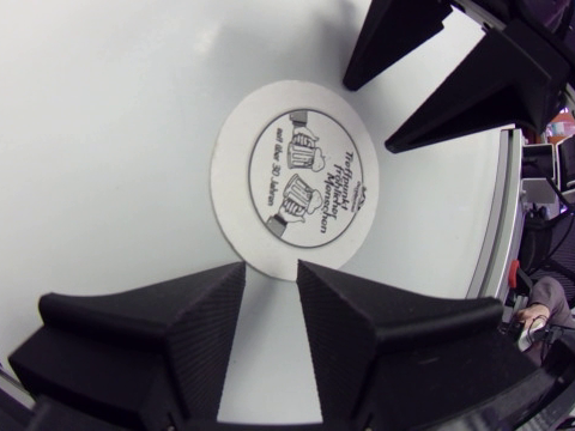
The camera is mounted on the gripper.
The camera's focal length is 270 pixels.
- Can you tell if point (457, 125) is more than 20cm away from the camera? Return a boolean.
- false
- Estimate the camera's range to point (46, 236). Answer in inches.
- Approximately 3.0in.
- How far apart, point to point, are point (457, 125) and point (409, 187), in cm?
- Looks like 8.0cm.
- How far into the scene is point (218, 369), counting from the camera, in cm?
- The camera is 7.9cm from point (218, 369).
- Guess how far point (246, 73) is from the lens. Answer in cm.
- 11.5cm.
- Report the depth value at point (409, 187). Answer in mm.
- I'd say 180mm.
